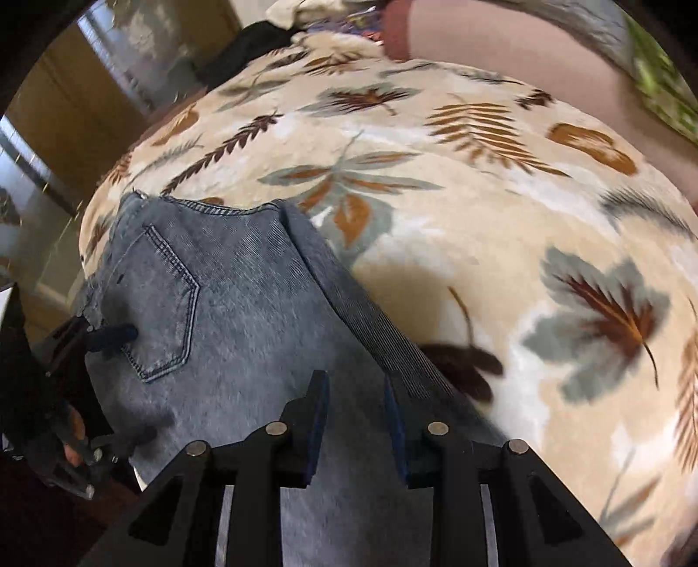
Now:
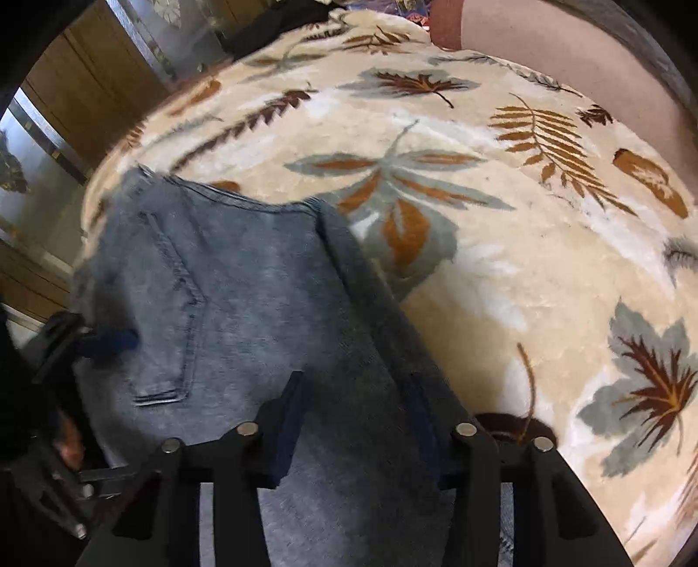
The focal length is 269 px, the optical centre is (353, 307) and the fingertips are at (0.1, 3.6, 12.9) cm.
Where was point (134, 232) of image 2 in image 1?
[137, 240]
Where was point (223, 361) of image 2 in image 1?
[215, 327]
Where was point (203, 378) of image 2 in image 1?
[199, 342]
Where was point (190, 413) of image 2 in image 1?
[190, 373]
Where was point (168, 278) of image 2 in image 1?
[169, 272]
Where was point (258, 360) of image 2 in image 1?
[242, 321]
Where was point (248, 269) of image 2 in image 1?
[232, 257]
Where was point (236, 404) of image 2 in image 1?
[225, 357]
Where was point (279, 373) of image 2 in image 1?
[258, 327]
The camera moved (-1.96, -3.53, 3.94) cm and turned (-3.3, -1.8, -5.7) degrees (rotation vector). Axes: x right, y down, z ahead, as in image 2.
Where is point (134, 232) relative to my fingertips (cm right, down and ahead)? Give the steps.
Match in image 1: (137, 240)
Lens distortion: too large to triangulate
Depth by eye: about 15.0 cm
Right of the camera: about -17.0 cm
Down from the camera: about -5.8 cm
From the fingertips = (right, down, depth) - fingertips = (-17.0, -5.8, 15.0) - (0.1, 3.6, 12.9) = (-17.1, -9.4, 2.1) cm
Would the fingertips close on that exact spot? no
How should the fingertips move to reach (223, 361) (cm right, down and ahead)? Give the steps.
Match in image 1: (215, 327)
Lens distortion: too large to triangulate
Depth by eye: about 13.3 cm
Right of the camera: about -7.2 cm
Down from the camera: about 3.0 cm
From the fingertips = (right, down, depth) - fingertips = (-7.2, 3.0, 13.3) - (0.1, 3.6, 12.9) = (-7.3, -0.6, 0.4) cm
Would the fingertips close on that exact spot? no
